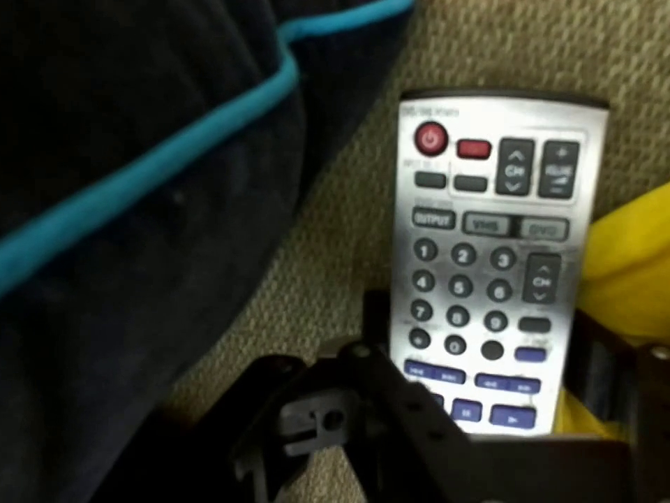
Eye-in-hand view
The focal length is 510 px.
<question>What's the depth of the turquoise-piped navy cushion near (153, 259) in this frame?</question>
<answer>68 mm</answer>
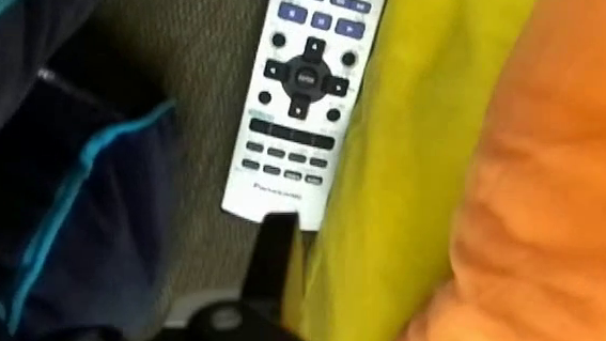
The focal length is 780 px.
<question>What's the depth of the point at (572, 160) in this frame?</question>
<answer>193 mm</answer>
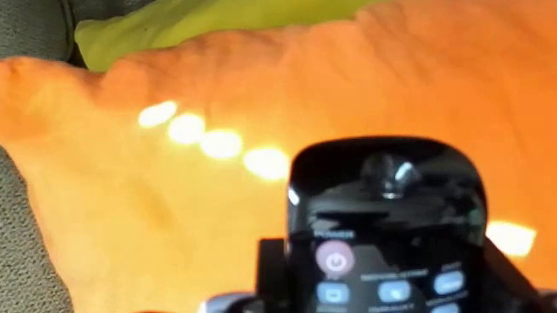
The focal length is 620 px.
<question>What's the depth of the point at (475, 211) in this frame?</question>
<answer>148 mm</answer>
